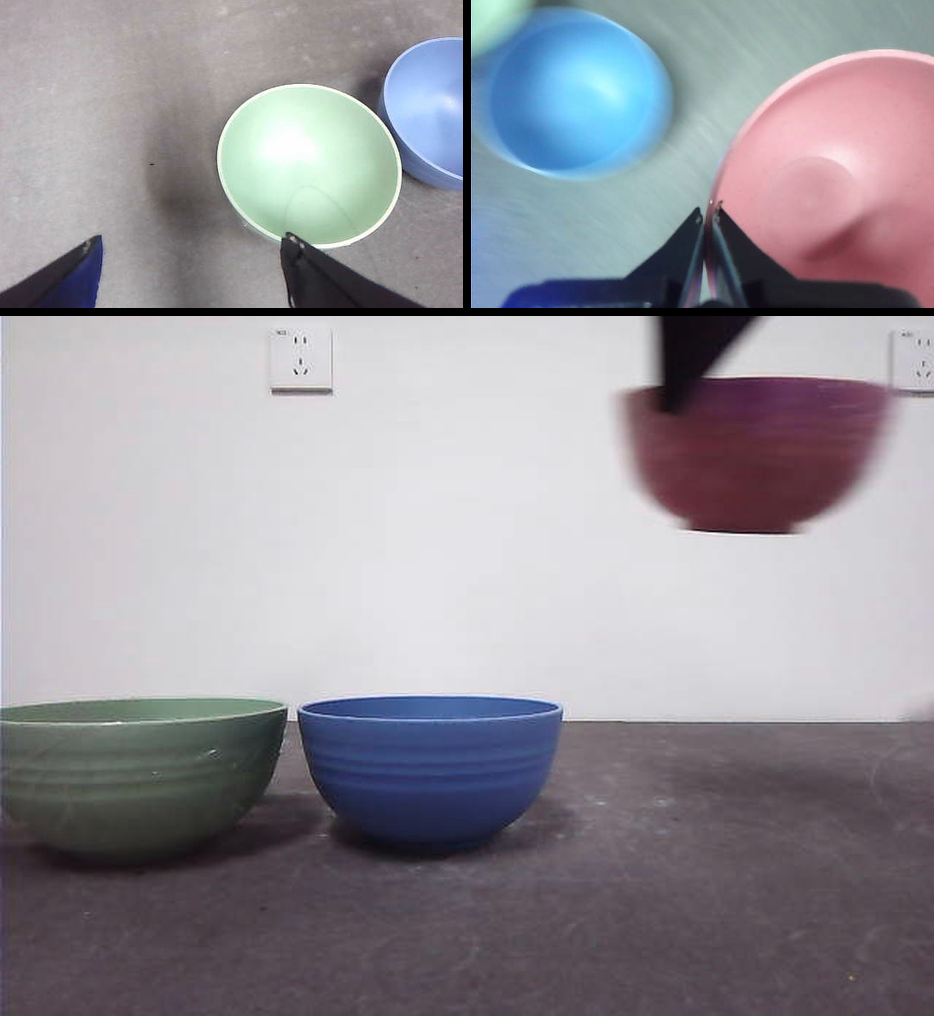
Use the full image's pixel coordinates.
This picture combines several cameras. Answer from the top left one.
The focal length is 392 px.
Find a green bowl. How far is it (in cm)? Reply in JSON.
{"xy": [310, 162], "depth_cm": 39.9}
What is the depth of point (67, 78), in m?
0.472
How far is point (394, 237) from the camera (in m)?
0.375
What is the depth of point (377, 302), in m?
0.085
